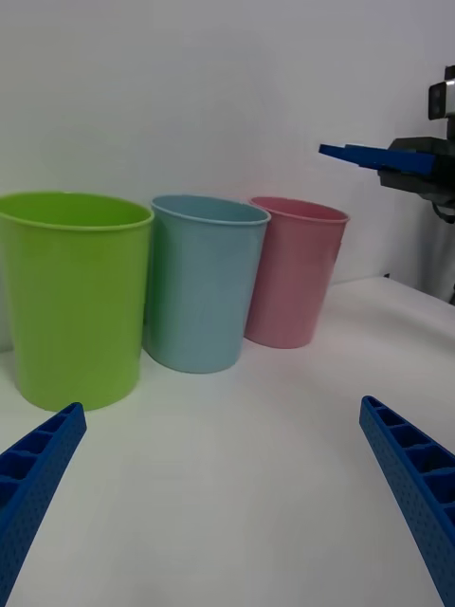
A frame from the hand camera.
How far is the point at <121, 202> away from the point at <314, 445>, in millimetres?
about 374 mm
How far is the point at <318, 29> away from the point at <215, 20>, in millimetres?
about 213 mm
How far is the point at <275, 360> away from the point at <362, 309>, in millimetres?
about 332 mm
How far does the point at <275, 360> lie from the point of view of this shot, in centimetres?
about 58.1 cm
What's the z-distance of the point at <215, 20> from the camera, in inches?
about 20.1 in
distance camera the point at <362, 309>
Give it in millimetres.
about 815 mm
